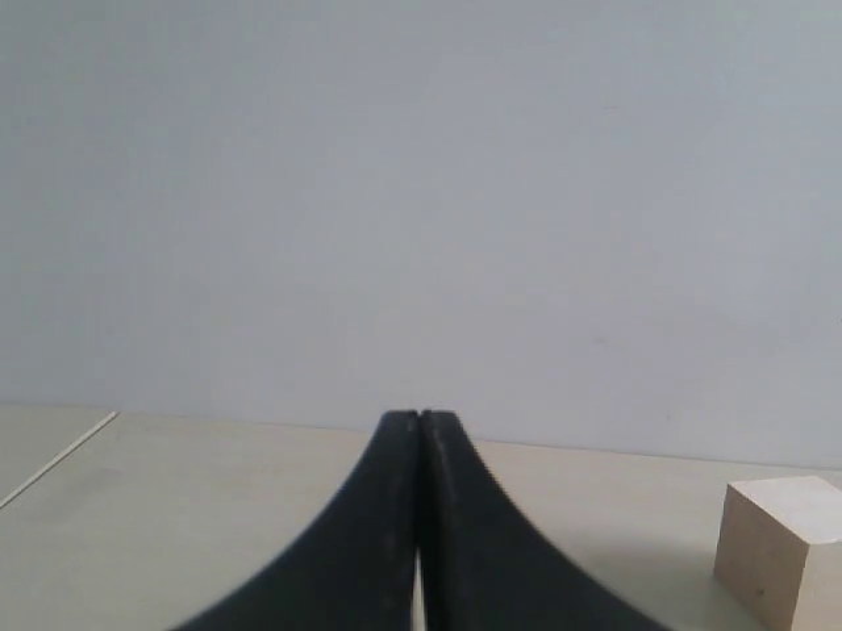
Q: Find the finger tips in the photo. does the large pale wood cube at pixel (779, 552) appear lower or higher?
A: Lower
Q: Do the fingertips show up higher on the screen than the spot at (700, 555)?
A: Yes
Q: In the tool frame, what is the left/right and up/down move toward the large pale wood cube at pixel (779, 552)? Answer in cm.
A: Right 24.0 centimeters, down 24.9 centimeters
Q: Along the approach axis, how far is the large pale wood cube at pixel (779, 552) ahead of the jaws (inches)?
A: 9.7 inches
